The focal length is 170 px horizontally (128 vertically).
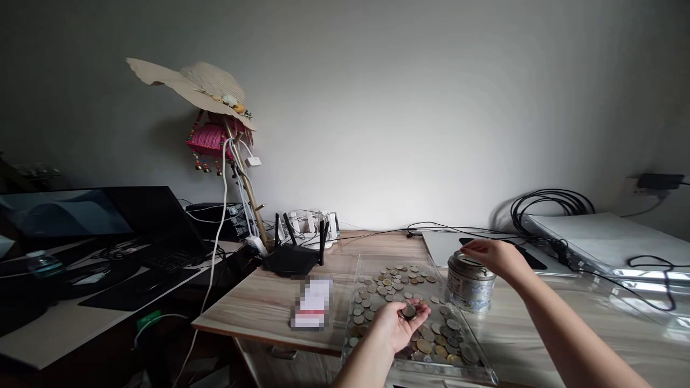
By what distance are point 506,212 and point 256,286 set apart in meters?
1.094

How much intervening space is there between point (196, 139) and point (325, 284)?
87.1cm

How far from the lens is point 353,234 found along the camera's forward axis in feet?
2.894

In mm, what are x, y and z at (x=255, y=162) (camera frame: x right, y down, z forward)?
(-432, -182, 754)

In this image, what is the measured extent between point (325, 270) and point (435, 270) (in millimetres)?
362

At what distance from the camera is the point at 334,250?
0.779m

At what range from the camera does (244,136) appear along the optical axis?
85.4 centimetres

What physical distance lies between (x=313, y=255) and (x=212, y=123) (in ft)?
2.811

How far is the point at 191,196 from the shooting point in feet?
3.747

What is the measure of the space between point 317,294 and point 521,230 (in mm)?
900

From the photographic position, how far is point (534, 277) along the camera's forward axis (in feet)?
0.899

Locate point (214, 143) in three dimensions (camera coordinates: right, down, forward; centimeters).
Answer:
(-57.1, -27.2, 69.6)

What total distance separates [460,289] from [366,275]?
25.8 centimetres

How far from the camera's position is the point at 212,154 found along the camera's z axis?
0.752 metres

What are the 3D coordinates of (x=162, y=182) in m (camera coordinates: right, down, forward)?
(-1.309, -0.099, 1.155)

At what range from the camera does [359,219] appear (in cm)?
102.3

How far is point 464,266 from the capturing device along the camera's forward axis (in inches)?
14.88

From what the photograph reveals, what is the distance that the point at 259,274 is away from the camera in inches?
23.02
